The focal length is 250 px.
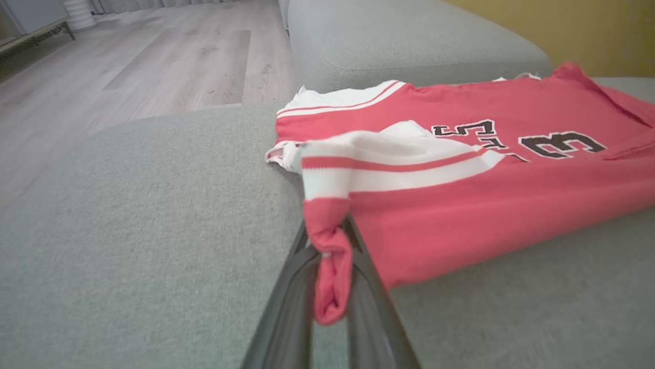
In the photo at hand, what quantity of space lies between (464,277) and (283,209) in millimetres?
123

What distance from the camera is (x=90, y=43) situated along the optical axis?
178.1cm

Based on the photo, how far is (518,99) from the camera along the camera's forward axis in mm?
278

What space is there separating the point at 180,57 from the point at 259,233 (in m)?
1.803

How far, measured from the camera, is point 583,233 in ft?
0.516

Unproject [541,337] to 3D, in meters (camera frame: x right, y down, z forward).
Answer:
(0.109, 0.072, 0.121)

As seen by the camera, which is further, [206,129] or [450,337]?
[206,129]

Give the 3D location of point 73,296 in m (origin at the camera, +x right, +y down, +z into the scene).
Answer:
(-0.154, 0.062, 0.144)

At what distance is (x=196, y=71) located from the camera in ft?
4.358

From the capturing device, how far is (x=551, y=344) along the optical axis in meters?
0.119

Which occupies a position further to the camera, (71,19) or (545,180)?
(71,19)

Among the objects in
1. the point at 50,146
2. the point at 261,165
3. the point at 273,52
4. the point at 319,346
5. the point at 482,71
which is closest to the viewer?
the point at 319,346

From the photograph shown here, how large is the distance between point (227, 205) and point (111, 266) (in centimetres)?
8.2

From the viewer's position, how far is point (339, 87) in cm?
50.0

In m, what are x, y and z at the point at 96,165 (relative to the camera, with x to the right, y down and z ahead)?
(-0.228, -0.029, 0.239)

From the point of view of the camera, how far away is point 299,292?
66 mm

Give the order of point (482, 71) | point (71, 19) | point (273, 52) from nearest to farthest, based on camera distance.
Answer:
1. point (482, 71)
2. point (273, 52)
3. point (71, 19)

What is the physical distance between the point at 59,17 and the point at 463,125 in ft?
9.602

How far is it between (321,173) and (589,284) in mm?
173

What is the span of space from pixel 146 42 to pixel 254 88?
1.254 meters

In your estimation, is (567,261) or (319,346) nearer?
(319,346)

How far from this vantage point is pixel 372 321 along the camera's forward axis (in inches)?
2.35

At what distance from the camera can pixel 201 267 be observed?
15.2 centimetres
